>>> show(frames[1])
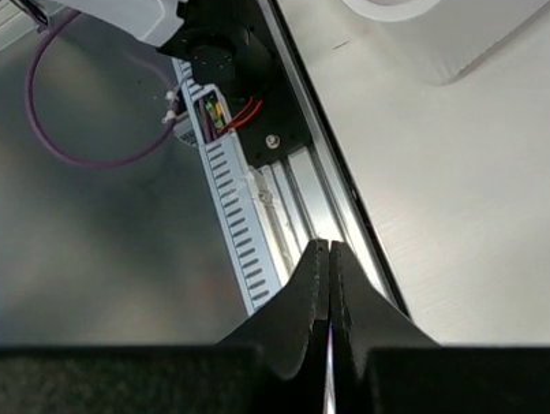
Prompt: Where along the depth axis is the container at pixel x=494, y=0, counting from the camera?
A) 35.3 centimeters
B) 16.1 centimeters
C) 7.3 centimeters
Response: A) 35.3 centimeters

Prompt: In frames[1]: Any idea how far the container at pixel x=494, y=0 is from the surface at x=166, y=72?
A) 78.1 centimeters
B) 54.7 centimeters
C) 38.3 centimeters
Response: C) 38.3 centimeters

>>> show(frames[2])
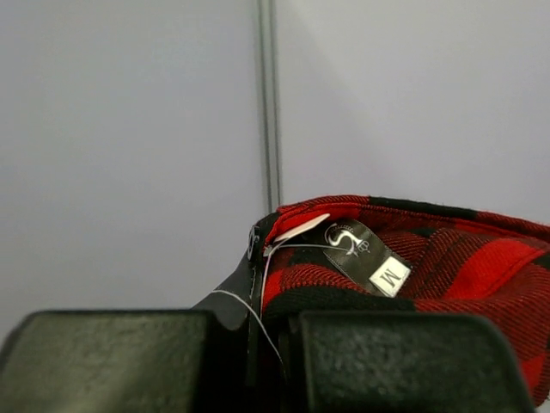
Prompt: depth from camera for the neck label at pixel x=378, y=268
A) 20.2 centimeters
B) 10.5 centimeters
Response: B) 10.5 centimeters

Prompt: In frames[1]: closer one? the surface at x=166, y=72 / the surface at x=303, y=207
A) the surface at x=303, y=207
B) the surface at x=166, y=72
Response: A) the surface at x=303, y=207

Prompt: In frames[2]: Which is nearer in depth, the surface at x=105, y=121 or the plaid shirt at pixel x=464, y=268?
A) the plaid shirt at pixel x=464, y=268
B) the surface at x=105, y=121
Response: A) the plaid shirt at pixel x=464, y=268

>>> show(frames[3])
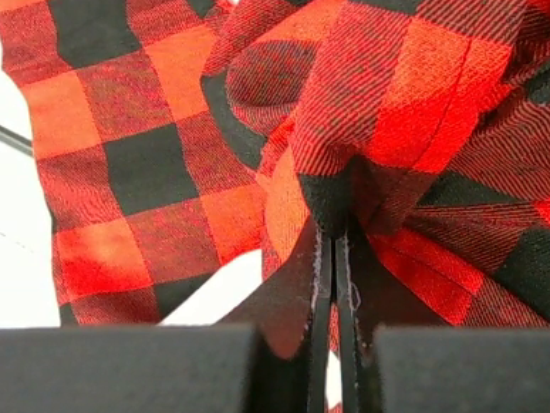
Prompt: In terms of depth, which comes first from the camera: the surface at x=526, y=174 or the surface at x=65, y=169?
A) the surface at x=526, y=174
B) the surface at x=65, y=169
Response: A) the surface at x=526, y=174

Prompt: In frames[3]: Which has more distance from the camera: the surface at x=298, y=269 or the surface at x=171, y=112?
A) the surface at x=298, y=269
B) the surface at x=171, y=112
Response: B) the surface at x=171, y=112

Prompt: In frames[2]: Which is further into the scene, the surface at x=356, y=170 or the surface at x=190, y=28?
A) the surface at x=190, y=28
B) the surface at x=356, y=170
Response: B) the surface at x=356, y=170

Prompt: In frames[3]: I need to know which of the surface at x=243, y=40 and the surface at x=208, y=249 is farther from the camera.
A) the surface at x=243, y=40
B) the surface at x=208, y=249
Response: B) the surface at x=208, y=249

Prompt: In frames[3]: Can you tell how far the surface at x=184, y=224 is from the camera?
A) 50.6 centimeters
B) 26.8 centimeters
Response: B) 26.8 centimeters

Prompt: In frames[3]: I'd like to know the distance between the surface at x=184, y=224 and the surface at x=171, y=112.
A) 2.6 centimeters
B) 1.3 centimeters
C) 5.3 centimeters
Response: C) 5.3 centimeters

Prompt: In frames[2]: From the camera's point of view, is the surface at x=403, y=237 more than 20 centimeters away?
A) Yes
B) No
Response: B) No

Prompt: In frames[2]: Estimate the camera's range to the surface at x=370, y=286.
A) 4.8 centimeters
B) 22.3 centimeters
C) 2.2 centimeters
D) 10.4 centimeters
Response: D) 10.4 centimeters

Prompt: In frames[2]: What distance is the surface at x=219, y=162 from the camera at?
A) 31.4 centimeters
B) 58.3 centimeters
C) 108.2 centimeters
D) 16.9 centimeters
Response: B) 58.3 centimeters

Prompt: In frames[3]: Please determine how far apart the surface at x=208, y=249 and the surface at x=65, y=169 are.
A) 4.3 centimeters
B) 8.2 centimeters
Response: B) 8.2 centimeters

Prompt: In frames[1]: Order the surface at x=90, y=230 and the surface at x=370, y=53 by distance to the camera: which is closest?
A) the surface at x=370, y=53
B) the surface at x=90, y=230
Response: A) the surface at x=370, y=53

